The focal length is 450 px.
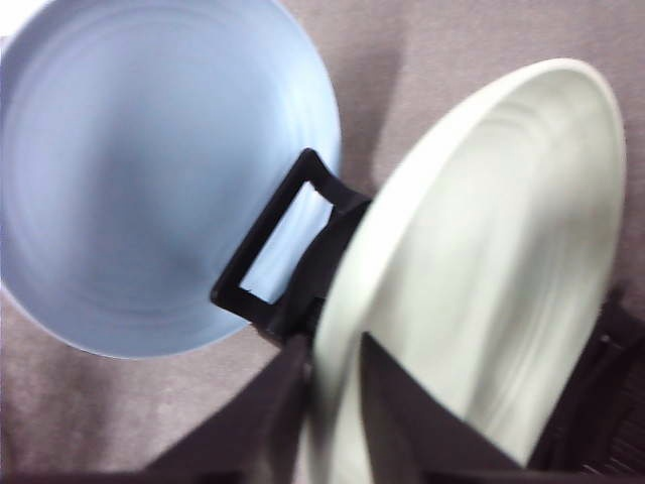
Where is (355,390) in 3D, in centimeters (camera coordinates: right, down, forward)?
(0.6, 3.9, 11.8)

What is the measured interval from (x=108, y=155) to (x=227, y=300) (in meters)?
0.098

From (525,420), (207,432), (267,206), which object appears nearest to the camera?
(207,432)

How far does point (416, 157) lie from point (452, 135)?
0.40 inches

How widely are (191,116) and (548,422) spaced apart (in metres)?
0.241

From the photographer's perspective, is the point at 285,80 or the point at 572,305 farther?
the point at 285,80

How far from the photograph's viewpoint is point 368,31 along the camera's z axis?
0.380 m

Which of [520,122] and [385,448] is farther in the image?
[520,122]

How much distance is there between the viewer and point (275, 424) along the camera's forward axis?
0.080 m

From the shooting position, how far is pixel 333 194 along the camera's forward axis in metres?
0.300

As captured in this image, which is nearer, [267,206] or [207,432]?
[207,432]

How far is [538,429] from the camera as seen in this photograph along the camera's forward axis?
222 millimetres

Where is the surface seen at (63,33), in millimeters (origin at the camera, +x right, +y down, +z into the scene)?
(-109, -84, 186)

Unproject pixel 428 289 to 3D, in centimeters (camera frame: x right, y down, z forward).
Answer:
(3.4, 1.7, 15.9)

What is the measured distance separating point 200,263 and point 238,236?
28 mm

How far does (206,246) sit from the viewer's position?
27.7 centimetres

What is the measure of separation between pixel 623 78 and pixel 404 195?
28.7cm

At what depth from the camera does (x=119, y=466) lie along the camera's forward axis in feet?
1.017

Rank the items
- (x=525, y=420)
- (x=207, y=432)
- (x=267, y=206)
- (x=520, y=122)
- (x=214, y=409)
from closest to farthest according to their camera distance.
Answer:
(x=207, y=432) → (x=520, y=122) → (x=525, y=420) → (x=267, y=206) → (x=214, y=409)

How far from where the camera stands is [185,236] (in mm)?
266

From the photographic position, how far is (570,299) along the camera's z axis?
220 mm

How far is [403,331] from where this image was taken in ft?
0.502

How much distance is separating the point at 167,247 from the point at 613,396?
0.248 m
